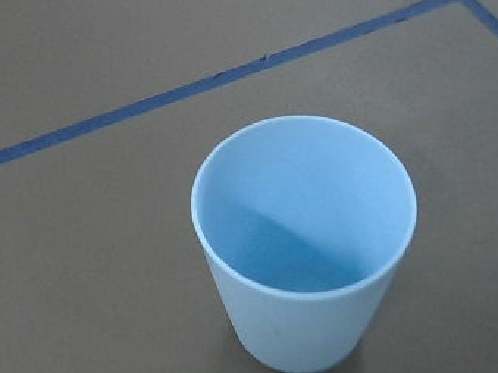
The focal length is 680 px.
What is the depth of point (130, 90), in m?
0.399
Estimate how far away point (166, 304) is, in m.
0.318
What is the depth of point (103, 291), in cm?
32.3
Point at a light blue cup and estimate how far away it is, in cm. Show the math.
Pixel: (304, 207)
Opposite edges: (239, 336), (346, 123)
Size in the image = √((346 - 239)² + (336 - 123)²) = 238 px
Actual size ≈ 9.6 cm
Depth = focal length · actual size / size in the image = 680 · 9.6 / 238 = 27.4 cm
